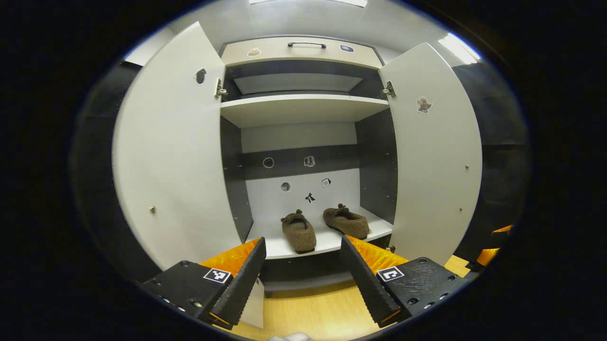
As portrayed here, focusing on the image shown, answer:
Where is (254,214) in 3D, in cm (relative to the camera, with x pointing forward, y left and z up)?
(58.2, 20.1, -19.4)

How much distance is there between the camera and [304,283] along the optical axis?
418 mm

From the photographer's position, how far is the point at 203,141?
0.216 meters

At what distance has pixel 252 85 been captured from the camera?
1.483ft

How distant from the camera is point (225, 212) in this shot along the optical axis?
28.4 cm

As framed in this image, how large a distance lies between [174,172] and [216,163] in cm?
13.6

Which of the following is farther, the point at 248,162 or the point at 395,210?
the point at 248,162

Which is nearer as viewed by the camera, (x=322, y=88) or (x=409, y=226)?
(x=409, y=226)

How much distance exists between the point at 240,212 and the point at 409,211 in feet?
1.647

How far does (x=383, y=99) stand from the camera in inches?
14.49

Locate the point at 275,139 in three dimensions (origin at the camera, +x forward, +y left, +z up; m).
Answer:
(0.559, 0.107, 0.147)

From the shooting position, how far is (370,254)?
101 millimetres

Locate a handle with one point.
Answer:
[307,43]

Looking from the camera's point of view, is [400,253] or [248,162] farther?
[248,162]

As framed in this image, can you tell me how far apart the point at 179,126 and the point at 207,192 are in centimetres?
13.5

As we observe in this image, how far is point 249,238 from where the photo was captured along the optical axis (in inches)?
17.46

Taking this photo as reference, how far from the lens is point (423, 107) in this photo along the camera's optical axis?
0.235 m

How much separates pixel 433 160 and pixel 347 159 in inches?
15.51
